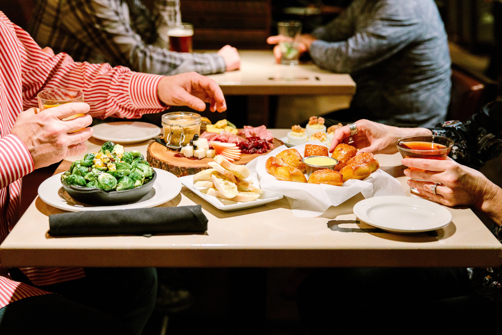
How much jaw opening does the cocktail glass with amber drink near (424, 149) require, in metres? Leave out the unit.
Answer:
0.090
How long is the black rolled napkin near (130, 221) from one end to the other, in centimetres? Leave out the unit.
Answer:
22.7
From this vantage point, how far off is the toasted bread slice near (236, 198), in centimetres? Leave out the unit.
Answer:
96.1
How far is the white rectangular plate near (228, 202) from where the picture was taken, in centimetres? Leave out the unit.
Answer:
96.4
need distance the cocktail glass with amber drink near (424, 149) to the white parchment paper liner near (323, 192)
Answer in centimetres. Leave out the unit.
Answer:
22.0
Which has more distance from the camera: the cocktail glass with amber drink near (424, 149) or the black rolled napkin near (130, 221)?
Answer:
cocktail glass with amber drink
